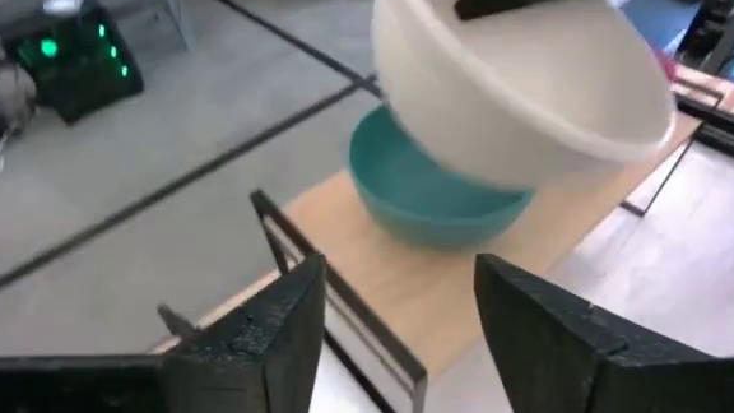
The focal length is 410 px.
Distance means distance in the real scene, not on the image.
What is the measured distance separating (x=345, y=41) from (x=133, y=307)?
1868 mm

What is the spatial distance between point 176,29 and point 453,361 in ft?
8.819

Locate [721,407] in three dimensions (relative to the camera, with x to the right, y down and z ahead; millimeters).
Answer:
(36, 20, 42)

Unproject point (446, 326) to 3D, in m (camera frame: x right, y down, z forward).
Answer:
(0.058, 0.088, 0.301)

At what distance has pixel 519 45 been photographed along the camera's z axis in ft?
0.845

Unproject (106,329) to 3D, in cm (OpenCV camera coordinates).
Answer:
(-81.6, 38.5, 127.6)

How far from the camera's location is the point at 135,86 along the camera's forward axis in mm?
2129

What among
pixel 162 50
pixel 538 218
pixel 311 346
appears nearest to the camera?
pixel 311 346

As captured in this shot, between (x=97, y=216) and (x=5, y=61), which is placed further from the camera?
(x=5, y=61)

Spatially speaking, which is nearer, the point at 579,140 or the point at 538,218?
the point at 579,140

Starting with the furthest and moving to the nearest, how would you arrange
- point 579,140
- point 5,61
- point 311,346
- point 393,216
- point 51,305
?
point 5,61 > point 51,305 > point 393,216 > point 579,140 > point 311,346

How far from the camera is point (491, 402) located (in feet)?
1.334

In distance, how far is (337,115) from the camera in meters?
1.973

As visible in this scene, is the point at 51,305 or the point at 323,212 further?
the point at 51,305

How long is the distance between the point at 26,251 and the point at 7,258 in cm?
6.2

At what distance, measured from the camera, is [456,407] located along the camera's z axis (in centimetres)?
40.6

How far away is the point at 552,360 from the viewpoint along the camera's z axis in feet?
0.235

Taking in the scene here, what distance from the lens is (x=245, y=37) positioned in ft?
8.492

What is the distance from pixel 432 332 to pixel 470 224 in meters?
0.084

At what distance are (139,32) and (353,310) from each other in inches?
109.19

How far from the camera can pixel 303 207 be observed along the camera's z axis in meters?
0.382

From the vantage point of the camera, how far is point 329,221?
37.2 centimetres

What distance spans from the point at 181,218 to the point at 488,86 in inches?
63.27
